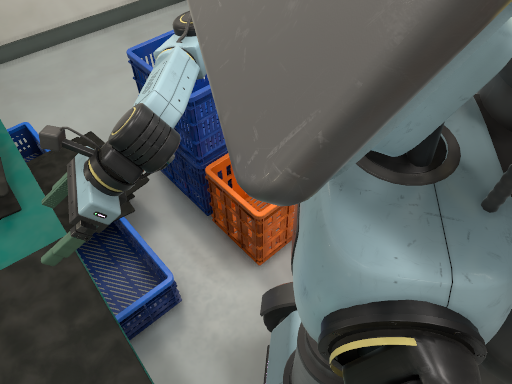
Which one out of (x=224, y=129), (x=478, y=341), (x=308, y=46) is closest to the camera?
(x=308, y=46)

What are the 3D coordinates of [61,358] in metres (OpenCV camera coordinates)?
(-0.285, 0.244, 0.600)

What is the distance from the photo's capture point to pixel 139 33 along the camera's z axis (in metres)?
2.667

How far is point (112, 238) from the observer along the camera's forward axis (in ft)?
5.381

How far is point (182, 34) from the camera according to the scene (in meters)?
0.682

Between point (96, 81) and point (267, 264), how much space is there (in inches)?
60.05

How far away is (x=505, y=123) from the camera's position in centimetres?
38.7

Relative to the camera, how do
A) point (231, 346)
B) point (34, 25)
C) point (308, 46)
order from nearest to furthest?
point (308, 46)
point (231, 346)
point (34, 25)

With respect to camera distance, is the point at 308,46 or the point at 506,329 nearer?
the point at 308,46

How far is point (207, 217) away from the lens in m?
1.702

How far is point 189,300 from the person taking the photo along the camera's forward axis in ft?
4.806

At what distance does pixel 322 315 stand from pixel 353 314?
1.52 inches

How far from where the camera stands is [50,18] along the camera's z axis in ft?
8.145

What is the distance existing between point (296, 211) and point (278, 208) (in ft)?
3.231

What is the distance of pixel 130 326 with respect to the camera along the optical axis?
133.7cm

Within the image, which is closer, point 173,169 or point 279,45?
point 279,45

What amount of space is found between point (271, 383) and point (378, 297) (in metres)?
0.858

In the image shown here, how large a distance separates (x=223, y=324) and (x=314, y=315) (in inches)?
44.53

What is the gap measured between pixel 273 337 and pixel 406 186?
2.965 feet

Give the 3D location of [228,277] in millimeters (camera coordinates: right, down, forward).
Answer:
(-102, 318, 1522)

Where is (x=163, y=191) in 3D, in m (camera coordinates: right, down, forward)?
(-0.406, -0.002, 1.796)

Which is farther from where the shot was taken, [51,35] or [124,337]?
[51,35]

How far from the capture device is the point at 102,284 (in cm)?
150.3
